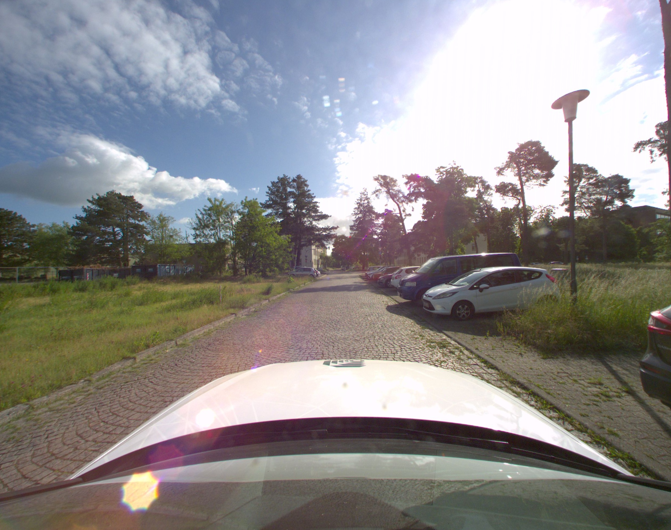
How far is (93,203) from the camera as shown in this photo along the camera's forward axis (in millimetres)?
53149

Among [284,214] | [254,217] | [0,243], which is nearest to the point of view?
[254,217]

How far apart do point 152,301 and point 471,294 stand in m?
11.9

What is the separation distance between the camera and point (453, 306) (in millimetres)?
7173

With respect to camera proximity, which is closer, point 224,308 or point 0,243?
point 224,308

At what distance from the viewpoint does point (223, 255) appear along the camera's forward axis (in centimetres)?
3047

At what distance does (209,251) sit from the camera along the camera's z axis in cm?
2909

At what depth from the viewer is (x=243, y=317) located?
28.7 ft

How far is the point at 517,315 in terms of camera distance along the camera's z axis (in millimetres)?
5853

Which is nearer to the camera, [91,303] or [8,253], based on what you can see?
[91,303]

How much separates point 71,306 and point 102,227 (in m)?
57.7

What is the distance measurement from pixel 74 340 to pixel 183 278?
22946 millimetres

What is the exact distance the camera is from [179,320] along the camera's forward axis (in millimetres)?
7331

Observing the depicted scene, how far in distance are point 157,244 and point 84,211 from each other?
1406cm

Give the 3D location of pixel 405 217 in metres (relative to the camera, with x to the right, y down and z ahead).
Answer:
(14.18, -9.48, 50.50)

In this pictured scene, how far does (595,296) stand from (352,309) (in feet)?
21.0

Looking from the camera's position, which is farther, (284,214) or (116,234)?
(116,234)

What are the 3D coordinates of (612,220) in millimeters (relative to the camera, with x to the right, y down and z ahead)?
(48388, -7634, 43051)

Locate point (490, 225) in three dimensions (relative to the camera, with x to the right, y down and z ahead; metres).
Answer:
(37.56, -9.56, 60.25)

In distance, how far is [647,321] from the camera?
7.44ft

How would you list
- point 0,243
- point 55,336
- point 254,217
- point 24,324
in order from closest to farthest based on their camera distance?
point 55,336, point 24,324, point 254,217, point 0,243

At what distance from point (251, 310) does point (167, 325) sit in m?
3.40

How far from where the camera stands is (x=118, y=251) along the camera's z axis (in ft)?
168
